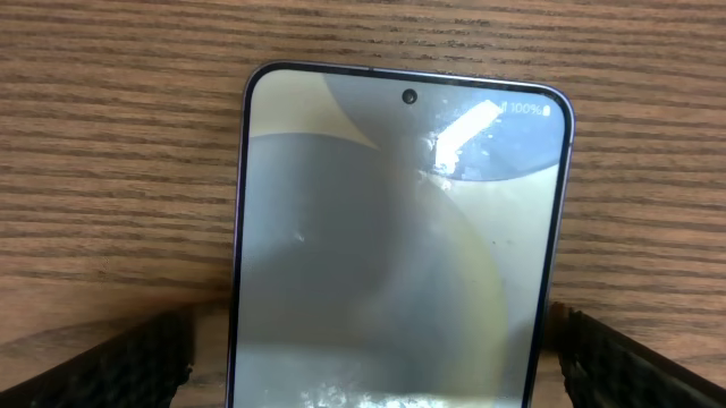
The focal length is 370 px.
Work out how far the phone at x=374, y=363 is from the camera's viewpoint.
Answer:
The z-distance from the camera to the phone at x=374, y=363 is 0.092 m.
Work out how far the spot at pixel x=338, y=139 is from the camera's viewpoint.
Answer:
The z-distance from the camera to the spot at pixel x=338, y=139 is 0.086 m.
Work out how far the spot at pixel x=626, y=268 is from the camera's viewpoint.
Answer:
The z-distance from the camera to the spot at pixel x=626, y=268 is 0.096 m.
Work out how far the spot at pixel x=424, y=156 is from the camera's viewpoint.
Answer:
The z-distance from the camera to the spot at pixel x=424, y=156 is 0.086 m.
